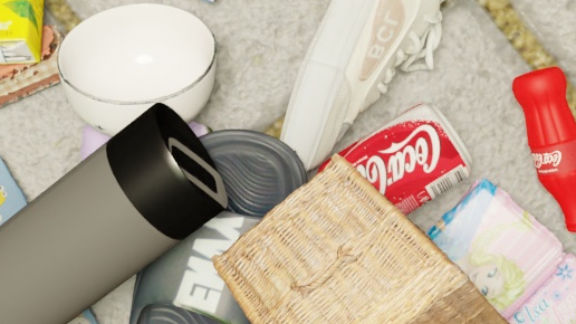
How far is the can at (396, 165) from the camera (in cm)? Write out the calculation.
Opposite edges: (370, 182), (455, 130)
True size ≈ 7.2 cm
Size in pixels = sqrt((455 - 370)^2 + (182 - 130)^2) = 100 px
Focal length ≈ 1020 px
Distance = focal length * true size / size in pixels = 1020 * 7.2 / 100 = 73.4 cm
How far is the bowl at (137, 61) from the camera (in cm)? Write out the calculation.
Opposite edges: (58, 71), (216, 71)
True size ≈ 11.4 cm
Size in pixels = 216 - 58 = 158 px
Distance = focal length * true size / size in pixels = 1020 * 11.4 / 158 = 73.6 cm
